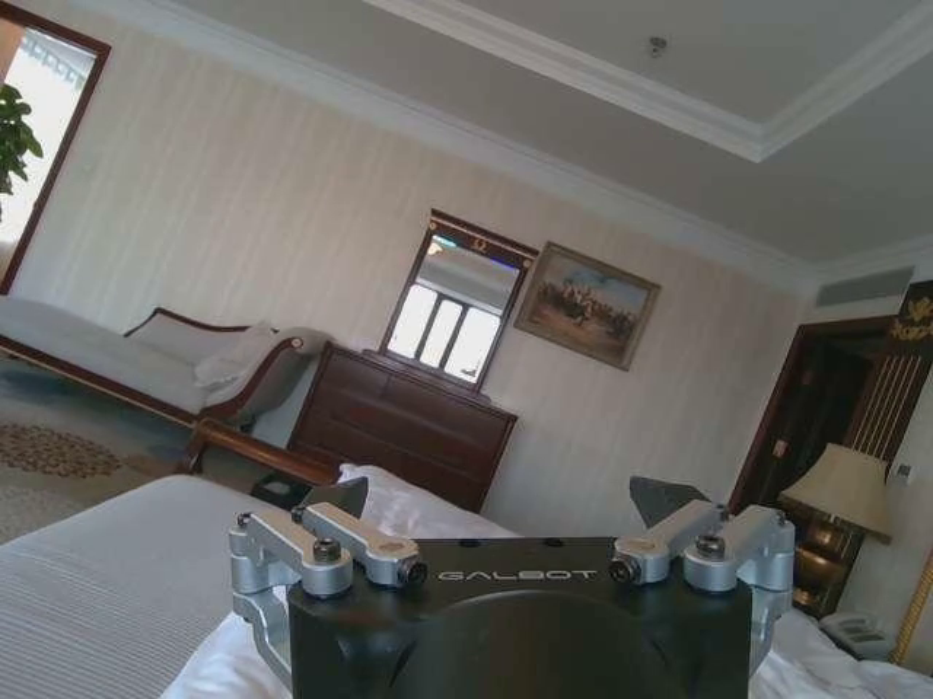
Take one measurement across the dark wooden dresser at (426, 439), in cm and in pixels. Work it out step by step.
True span ≈ 112.3 cm
Endpoints: (309, 392), (496, 467)
Span in pixels = √((496 - 309)² + (467 - 392)²) = 201 px
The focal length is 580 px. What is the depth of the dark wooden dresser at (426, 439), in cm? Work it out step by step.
Distance = focal length · true span / span in pixels = 580 · 112.3 / 201 = 324.0 cm
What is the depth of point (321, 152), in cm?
365.3
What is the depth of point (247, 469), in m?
3.21
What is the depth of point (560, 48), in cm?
268.8
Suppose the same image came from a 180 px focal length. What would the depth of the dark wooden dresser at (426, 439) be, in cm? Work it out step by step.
Distance = focal length · true span / span in pixels = 180 · 112.3 / 201 = 100.6 cm
